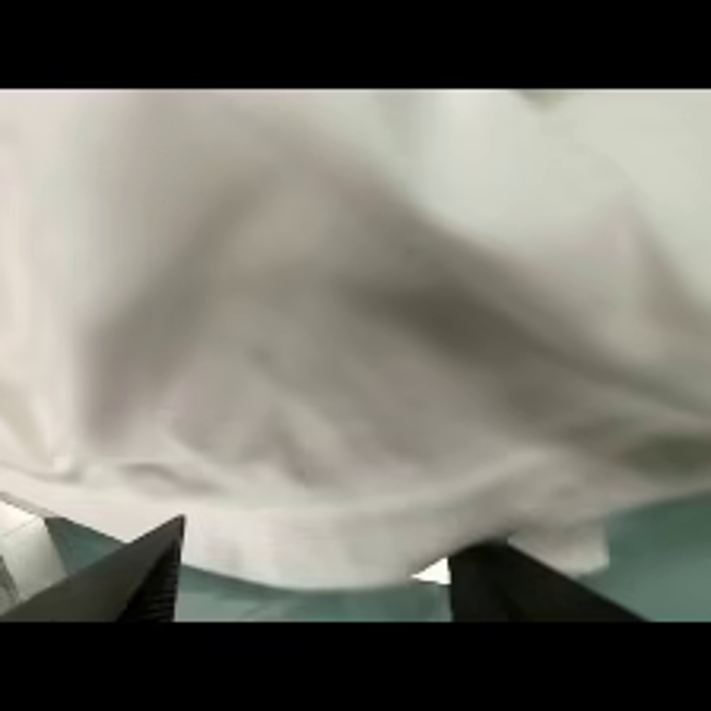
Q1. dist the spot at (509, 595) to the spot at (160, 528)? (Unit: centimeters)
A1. Best guess: 8.6 cm.

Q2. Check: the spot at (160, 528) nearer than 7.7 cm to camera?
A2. no

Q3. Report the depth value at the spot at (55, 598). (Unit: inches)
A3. Maybe 5.5 in.

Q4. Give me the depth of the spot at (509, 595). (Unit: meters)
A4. Maybe 0.151 m.

